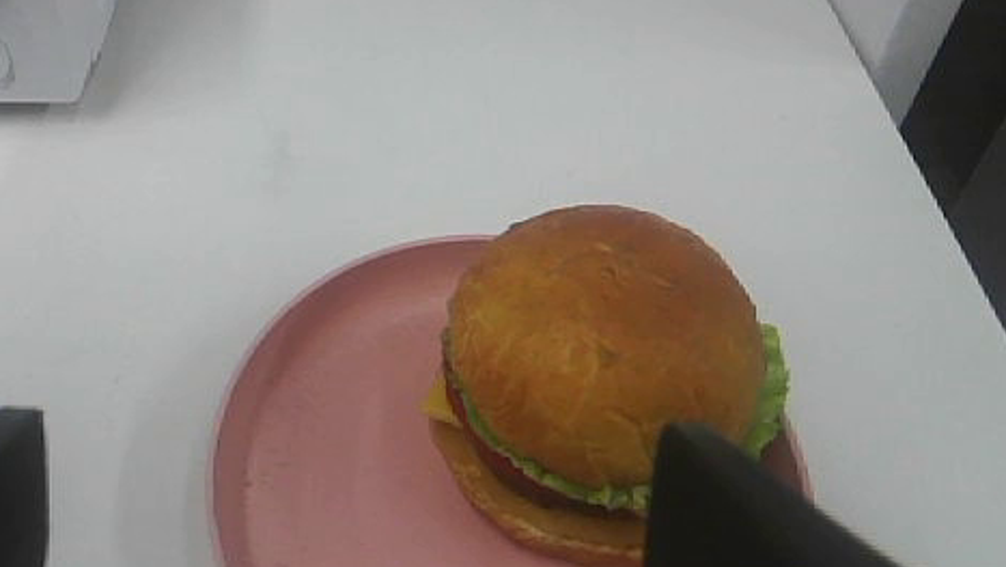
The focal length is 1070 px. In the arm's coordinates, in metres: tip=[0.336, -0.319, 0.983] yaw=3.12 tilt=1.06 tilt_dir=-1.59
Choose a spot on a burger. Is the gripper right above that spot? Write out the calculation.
Burger: at (602, 358)
Where the gripper would land: below the picture
Offset right in the picture ≈ 0.075 m
Offset up in the picture ≈ 0.118 m
Picture right, in the arm's axes = (cos(yaw), sin(yaw)) = (cos(3.12), sin(3.12)) = (-1.000, 0.022)
Picture up, in the arm's axes = (-sin(yaw), cos(yaw)) = (-0.022, -1.000)
Move = offset right · picture right + offset up · picture up = 0.075 · (-1.000, 0.022) + 0.118 · (-0.022, -1.000) = (-0.078, -0.116) m
New position = tip + move = (0.336, -0.319) + (-0.078, -0.116) = (0.258, -0.435) m
Length of the move = √((-0.078)² + (-0.116)²) = 0.140 m
Lined up (within 0.02 m)? 0.140 ≥ 0.02, so no
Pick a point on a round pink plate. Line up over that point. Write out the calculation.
Round pink plate: at (339, 542)
Where the gripper would land: below the picture
Offset right in the picture ≈ -0.002 m
Offset up in the picture ≈ 0.097 m
Picture right, in the arm's axes = (cos(yaw), sin(yaw)) = (cos(3.12), sin(3.12)) = (-1.000, 0.022)
Picture up, in the arm's axes = (-sin(yaw), cos(yaw)) = (-0.022, -1.000)
Move = offset right · picture right + offset up · picture up = -0.002 · (-1.000, 0.022) + 0.097 · (-0.022, -1.000) = (0.000, -0.097) m
New position = tip + move = (0.336, -0.319) + (0.000, -0.097) = (0.336, -0.416) m
Length of the move = √(0.000² + (-0.097)²) = 0.097 m
Lined up before the move (within 0.02 m)? 0.097 ≥ 0.02, so no
